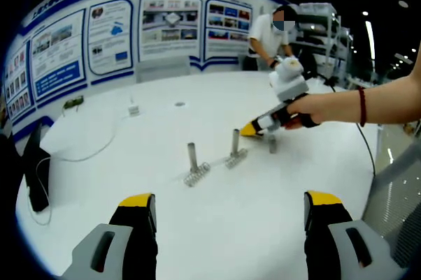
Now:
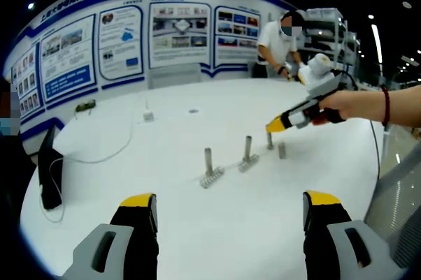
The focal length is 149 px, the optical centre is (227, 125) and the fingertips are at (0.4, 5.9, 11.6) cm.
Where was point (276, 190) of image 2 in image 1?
[266, 188]
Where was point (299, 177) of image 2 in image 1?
[291, 173]
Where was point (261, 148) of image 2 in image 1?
[250, 142]
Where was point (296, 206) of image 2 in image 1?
[289, 205]
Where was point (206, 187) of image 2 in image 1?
[191, 185]
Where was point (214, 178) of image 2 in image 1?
[200, 175]
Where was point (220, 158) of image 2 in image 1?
[206, 154]
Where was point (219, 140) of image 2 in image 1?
[205, 134]
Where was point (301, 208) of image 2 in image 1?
[302, 208]
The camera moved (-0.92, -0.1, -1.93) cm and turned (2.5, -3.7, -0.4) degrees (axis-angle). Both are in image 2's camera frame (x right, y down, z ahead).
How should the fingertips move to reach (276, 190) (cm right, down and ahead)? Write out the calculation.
In image 1: (266, 188)
Lens distortion: too large to triangulate
Depth ≈ 23.3 cm
Right of the camera ≈ 8.6 cm
Down from the camera ≈ 11.4 cm
From the fingertips = (right, down, depth) − fingertips = (8.6, 11.4, 23.3) − (0.4, 5.9, 11.6) = (8.2, 5.5, 11.7) cm
Would the fingertips close on that exact spot? no
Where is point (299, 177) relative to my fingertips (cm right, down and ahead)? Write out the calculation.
In image 1: (291, 173)
Lens distortion: too large to triangulate
Depth ≈ 25.7 cm
Right of the camera ≈ 14.3 cm
Down from the camera ≈ 10.3 cm
From the fingertips = (right, down, depth) − fingertips = (14.3, 10.3, 25.7) − (0.4, 5.9, 11.6) = (13.9, 4.4, 14.1) cm
Would the fingertips close on that exact spot? no
